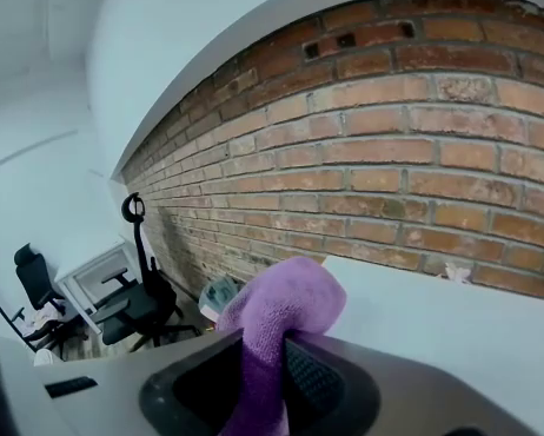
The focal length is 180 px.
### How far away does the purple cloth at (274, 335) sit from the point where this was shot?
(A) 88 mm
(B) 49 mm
(A)

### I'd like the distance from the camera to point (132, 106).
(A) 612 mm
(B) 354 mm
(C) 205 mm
(A)

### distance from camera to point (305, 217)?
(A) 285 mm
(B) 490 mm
(B)

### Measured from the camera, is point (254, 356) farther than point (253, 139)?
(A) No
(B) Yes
(A)

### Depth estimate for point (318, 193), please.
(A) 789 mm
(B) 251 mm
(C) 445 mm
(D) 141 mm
(C)

